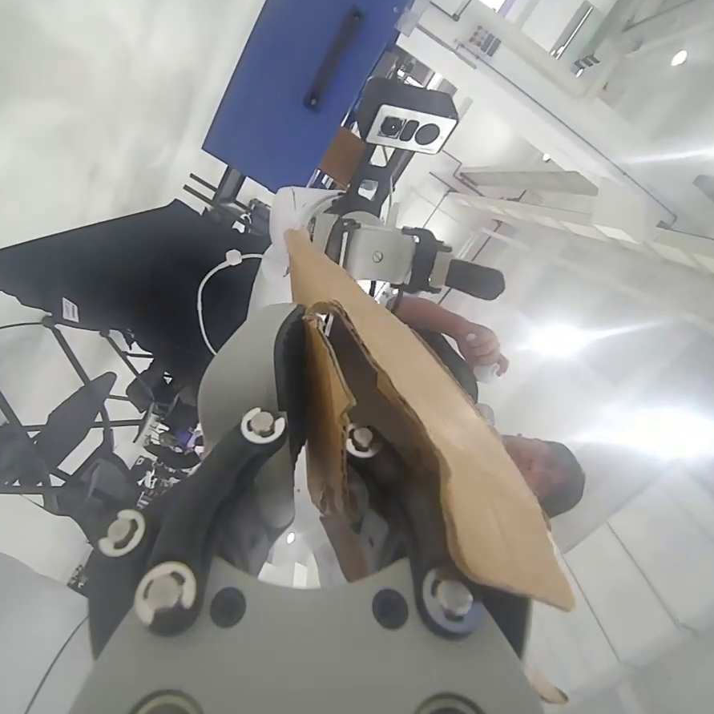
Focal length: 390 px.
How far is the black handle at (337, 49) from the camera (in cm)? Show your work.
Actual span: about 14.2 cm
Opposite edges: (308, 108), (358, 9)
Span in pixels = sqrt((358 - 308)^2 + (108 - 9)^2) = 111 px
Distance from the camera = focal length * actual span / span in pixels = 390 * 14.2 / 111 = 49.9 cm
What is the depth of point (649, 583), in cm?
409.4
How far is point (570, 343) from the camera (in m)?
5.994
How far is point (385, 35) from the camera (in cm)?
52.9
